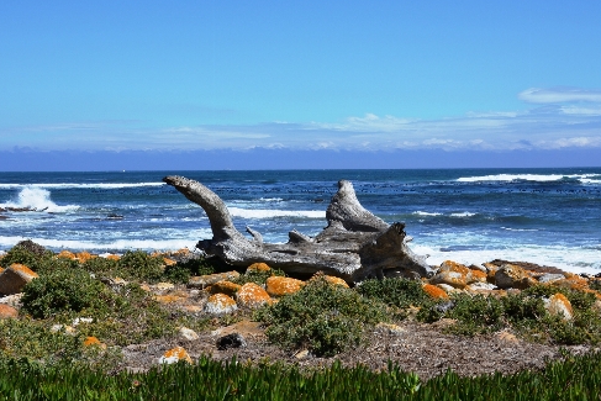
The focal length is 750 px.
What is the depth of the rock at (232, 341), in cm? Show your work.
Edges: (216, 345), (245, 340)
Actual size ≈ 34.2 cm
Size in pixels = √((245 − 216)² + (345 − 340)²) = 29 px
Distance from the camera = focal length × actual size ÷ size in pixels = 750 × 34.2 ÷ 29 = 884.5 cm
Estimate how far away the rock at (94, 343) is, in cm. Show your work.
Edges: (83, 341), (105, 344)
Actual size ≈ 26.1 cm
Size in pixels = √((105 − 83)² + (344 − 341)²) = 22 px
Distance from the camera = focal length × actual size ÷ size in pixels = 750 × 26.1 ÷ 22 = 889.8 cm
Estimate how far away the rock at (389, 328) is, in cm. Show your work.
Edges: (375, 325), (406, 332)
Actual size ≈ 38.0 cm
Size in pixels = √((406 − 375)² + (332 − 325)²) = 32 px
Distance from the camera = focal length × actual size ÷ size in pixels = 750 × 38.0 ÷ 32 = 890.6 cm
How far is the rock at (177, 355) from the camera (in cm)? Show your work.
Edges: (158, 361), (191, 359)
Actual size ≈ 34.5 cm
Size in pixels = √((191 − 158)² + (361 − 359)²) = 33 px
Distance from the camera = focal length × actual size ÷ size in pixels = 750 × 34.5 ÷ 33 = 784.1 cm
